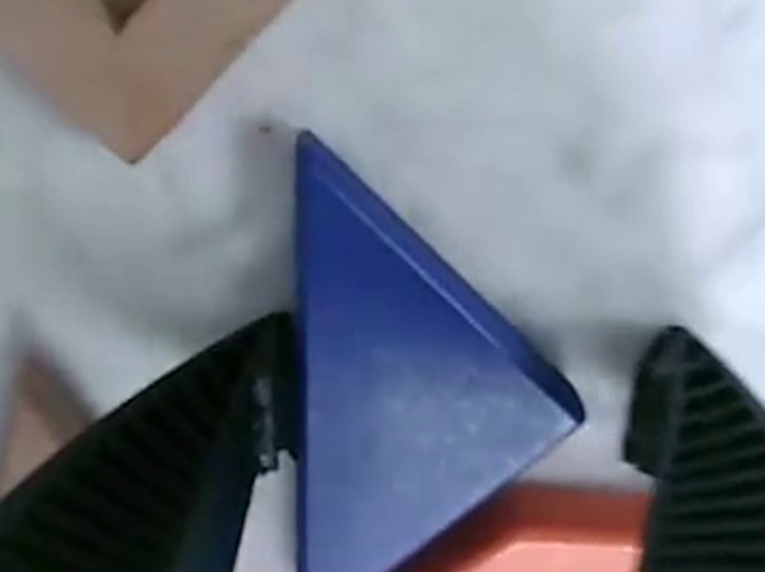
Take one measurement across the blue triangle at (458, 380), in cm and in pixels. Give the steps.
True span ≈ 3.1 cm
Opposite edges: (304, 380), (565, 380)
Span in the image = 565 - 304 = 261 px
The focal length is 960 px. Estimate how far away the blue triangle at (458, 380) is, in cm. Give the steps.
Distance from the camera = focal length · true span / span in the image = 960 · 3.1 / 261 = 11.4 cm
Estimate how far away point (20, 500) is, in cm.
9.4
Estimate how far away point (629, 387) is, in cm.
12.0
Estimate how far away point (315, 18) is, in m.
0.105
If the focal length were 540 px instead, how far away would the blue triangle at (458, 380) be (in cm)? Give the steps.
Distance from the camera = focal length · true span / span in the image = 540 · 3.1 / 261 = 6.4 cm
